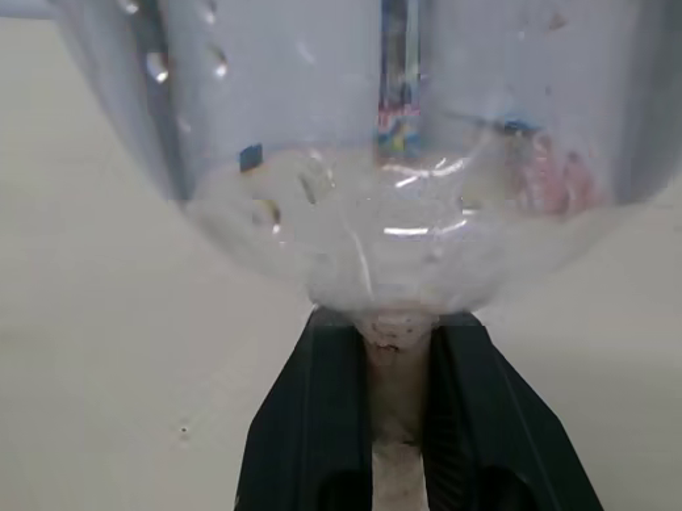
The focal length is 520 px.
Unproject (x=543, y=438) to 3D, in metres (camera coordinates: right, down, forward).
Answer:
(0.025, 0.023, 0.064)

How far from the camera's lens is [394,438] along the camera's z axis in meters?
0.08

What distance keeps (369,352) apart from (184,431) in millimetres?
114

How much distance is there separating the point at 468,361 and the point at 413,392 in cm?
1.1

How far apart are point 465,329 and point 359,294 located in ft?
0.06

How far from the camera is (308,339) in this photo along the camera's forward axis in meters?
0.07

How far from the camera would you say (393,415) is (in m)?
0.08

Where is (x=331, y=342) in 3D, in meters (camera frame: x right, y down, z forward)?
(-0.001, 0.012, 0.073)

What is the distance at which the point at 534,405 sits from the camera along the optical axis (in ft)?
0.22

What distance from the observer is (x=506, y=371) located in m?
0.07

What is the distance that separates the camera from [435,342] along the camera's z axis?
0.247 feet

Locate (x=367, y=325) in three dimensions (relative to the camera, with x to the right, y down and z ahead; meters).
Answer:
(0.004, 0.010, 0.075)

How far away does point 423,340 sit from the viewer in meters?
0.07

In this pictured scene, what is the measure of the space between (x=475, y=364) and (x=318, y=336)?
2.2cm

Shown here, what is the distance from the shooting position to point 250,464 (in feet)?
0.20

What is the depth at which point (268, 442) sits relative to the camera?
6.2 cm
